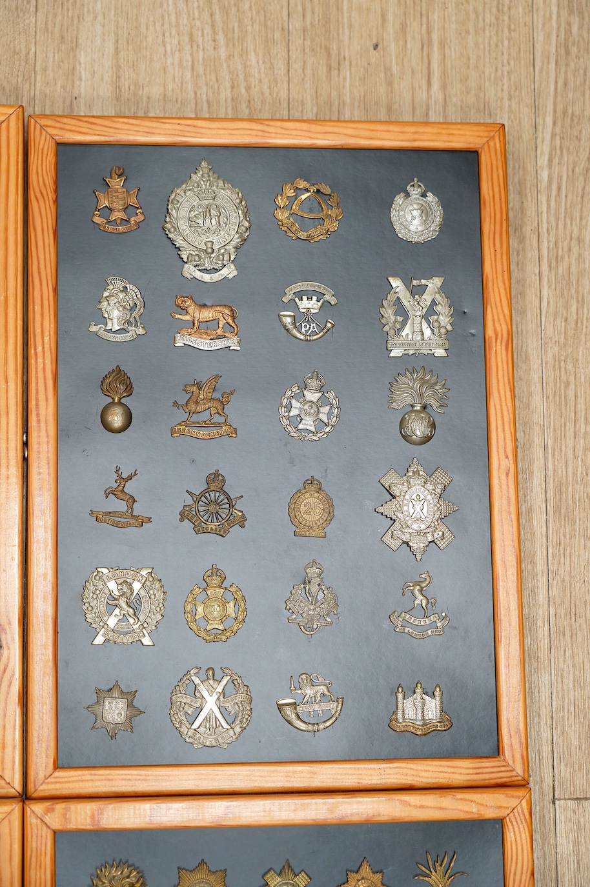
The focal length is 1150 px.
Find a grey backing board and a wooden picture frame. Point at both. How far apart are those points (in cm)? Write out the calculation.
Grey backing board: pixel (275, 460), depth ≈ 68.9 cm
Wooden picture frame: pixel (49, 488), depth ≈ 67.6 cm
Offset across the image ≈ 13.4 cm
Depth offset = 68.9 − 67.6 = 1.3 cm
Straight-line distance = √(offset across the image² + depth offset²) = √(13.4² + 1.3²) = 13.5 cm
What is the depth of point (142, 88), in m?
0.73
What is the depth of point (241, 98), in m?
0.73
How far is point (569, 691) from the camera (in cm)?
71.9
